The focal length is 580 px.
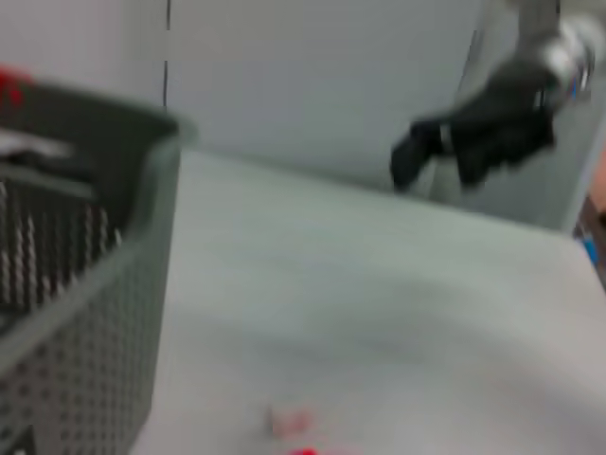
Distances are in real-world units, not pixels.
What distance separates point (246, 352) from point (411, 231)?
0.345 meters

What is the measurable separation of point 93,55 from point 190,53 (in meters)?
0.186

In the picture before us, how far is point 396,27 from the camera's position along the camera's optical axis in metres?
0.727

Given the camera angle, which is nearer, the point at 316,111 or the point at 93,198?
the point at 93,198

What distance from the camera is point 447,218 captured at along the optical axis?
79.6 cm

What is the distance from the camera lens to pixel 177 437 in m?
0.370

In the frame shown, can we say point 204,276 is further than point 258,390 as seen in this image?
Yes

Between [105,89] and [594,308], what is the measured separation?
58.8cm

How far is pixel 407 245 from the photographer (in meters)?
0.693

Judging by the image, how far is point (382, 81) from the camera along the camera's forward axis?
29.74 inches

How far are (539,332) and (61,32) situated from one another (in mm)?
540

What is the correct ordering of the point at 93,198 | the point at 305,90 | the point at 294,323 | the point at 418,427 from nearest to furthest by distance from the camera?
1. the point at 93,198
2. the point at 418,427
3. the point at 294,323
4. the point at 305,90

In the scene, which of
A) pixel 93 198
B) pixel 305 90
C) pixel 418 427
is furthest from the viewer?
pixel 305 90

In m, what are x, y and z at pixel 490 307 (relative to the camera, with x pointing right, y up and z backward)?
(0.196, -0.077, -0.586)

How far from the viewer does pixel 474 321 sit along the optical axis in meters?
0.556

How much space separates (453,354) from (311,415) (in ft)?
0.517

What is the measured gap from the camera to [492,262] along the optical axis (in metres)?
0.686

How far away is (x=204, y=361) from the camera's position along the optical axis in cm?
44.1

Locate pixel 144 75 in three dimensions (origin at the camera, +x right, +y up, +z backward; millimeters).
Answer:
(-194, 199, -739)

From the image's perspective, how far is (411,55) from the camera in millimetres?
737

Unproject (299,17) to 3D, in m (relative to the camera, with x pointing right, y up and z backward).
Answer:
(0.003, 0.273, -0.740)

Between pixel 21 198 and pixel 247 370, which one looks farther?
pixel 247 370

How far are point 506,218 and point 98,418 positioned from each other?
2.307 ft
